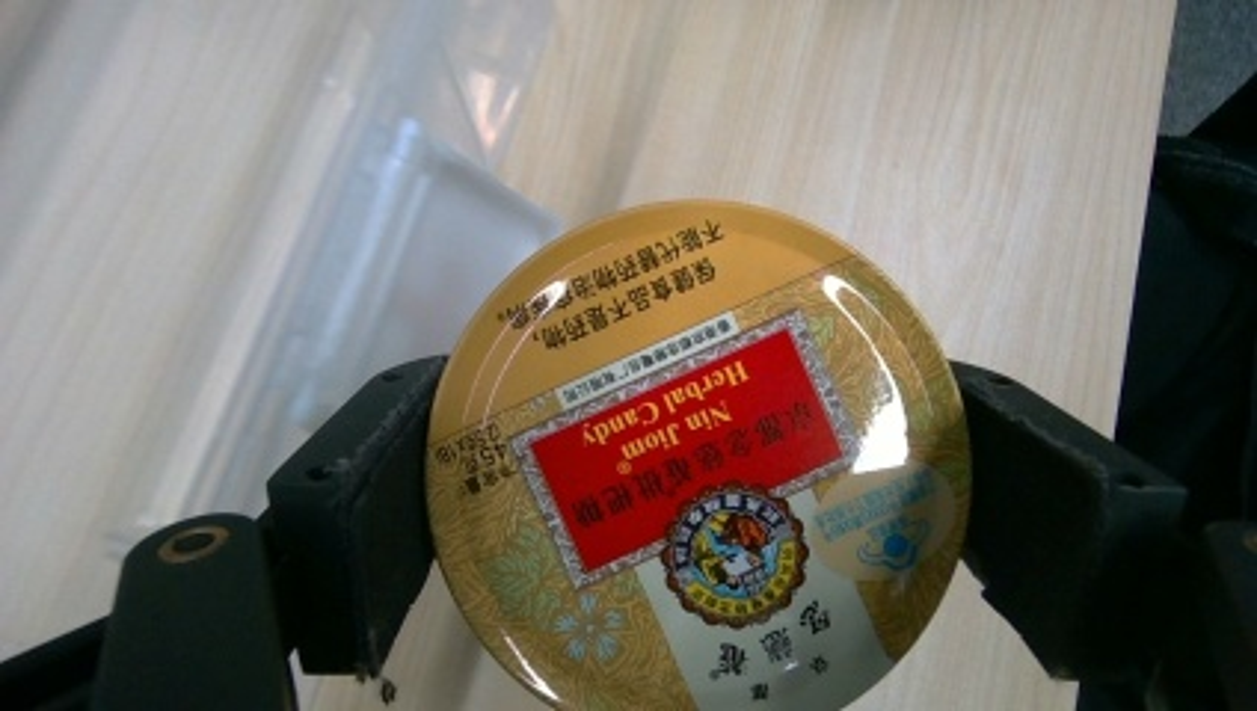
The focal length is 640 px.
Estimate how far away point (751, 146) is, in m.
0.23
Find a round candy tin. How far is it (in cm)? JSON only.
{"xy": [701, 439], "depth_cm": 7.7}
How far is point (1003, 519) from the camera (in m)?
0.08
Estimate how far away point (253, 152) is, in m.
0.23
